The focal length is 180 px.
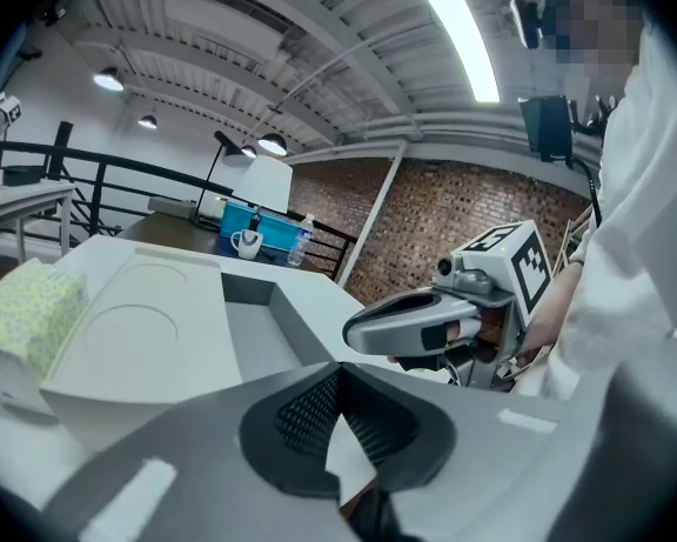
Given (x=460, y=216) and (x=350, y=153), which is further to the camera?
(x=350, y=153)

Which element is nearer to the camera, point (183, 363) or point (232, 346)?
point (183, 363)

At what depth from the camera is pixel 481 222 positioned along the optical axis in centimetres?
151.4

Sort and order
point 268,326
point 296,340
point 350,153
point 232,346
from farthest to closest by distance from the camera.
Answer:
point 350,153 > point 268,326 > point 296,340 > point 232,346

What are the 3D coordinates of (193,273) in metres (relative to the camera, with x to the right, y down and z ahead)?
(-0.204, 0.002, 0.210)

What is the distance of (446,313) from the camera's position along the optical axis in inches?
4.50

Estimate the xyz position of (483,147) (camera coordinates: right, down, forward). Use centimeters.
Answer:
(169.3, -146.6, 148.7)

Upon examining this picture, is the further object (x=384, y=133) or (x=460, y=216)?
(x=384, y=133)

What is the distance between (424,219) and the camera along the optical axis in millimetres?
1956

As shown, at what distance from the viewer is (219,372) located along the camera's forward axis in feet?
0.354

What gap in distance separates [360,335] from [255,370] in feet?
0.498

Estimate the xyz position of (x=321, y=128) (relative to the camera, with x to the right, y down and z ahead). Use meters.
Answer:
(-0.342, -2.823, 2.981)

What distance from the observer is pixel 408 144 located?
7.173 ft

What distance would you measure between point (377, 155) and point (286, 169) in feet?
8.571

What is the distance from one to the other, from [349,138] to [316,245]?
94.23 inches

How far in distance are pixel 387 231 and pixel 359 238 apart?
466 mm

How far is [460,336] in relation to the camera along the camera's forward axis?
0.375 feet

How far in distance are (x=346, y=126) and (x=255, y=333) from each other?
3.959 metres

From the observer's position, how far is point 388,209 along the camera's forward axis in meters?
2.318

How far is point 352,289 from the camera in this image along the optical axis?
2.494 metres

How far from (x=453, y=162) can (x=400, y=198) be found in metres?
0.815

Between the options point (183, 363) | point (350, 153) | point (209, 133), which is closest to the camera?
point (183, 363)

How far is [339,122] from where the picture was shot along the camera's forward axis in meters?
2.893
